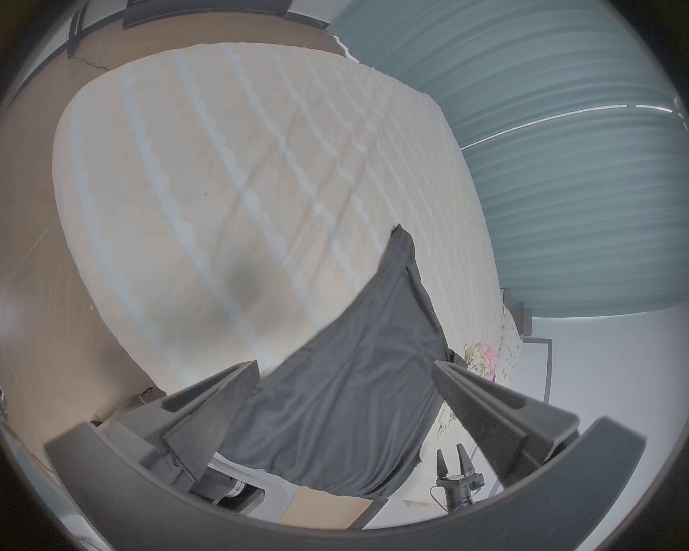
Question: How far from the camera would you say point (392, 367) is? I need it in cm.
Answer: I'd estimate 30.1 centimeters.

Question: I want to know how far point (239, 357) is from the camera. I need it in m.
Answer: 0.163 meters.

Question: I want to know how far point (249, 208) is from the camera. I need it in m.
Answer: It's about 0.179 meters away.

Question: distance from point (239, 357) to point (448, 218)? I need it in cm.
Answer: Close to 61.8 centimeters.

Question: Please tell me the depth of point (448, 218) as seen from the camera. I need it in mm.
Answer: About 525 millimeters.

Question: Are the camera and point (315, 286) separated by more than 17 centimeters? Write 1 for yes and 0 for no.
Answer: 1

